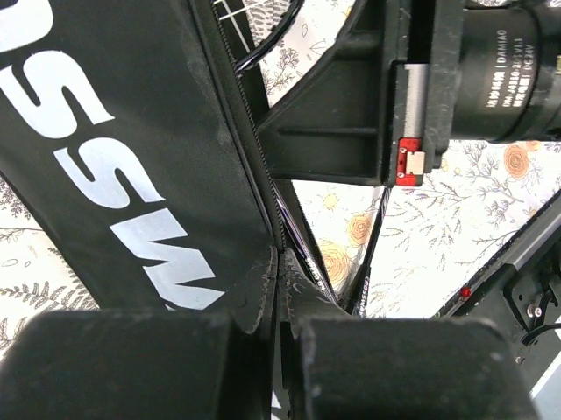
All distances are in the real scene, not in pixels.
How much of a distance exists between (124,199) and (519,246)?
1.306ft

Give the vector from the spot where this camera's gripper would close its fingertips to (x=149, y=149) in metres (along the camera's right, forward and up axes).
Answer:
(-0.060, 0.011, 0.049)

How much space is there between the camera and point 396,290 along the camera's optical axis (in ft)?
1.026

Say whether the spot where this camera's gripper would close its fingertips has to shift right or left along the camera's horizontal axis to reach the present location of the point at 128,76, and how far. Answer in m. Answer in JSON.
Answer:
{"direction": "left", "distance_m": 0.064}

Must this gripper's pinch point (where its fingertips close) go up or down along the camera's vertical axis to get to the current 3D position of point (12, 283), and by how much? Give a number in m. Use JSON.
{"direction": "down", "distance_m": 0.025}

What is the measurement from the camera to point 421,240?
32.6cm

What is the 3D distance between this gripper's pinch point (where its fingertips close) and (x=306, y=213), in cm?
14.0

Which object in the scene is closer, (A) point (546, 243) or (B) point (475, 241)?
(B) point (475, 241)

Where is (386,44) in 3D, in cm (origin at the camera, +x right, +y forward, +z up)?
(4.3, 13.9, 7.0)

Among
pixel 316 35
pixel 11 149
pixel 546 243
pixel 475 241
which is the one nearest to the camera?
pixel 11 149

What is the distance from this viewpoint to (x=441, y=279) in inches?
13.05

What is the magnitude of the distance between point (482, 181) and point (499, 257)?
0.084 meters

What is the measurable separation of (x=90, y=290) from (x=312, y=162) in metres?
0.167

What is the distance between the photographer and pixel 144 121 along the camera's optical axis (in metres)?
0.154

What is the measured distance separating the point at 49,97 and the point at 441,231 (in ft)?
1.076

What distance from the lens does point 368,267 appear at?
0.938 feet

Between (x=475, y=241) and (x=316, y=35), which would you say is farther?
(x=475, y=241)

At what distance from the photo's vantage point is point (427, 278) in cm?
32.6

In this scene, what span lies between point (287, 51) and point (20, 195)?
22.4 cm

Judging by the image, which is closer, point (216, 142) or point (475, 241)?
point (216, 142)

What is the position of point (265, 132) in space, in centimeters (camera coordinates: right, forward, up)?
(-0.8, 17.0, 4.0)

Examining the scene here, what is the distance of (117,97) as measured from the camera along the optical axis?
15.3 centimetres

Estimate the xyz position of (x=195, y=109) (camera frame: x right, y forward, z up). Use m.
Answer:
(-0.036, 0.143, 0.043)

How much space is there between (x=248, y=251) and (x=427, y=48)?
114 millimetres

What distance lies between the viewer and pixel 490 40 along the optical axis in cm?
13.4

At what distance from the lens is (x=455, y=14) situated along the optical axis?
0.125 meters

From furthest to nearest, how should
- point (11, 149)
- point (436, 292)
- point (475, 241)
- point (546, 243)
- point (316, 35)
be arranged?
point (546, 243)
point (475, 241)
point (436, 292)
point (316, 35)
point (11, 149)
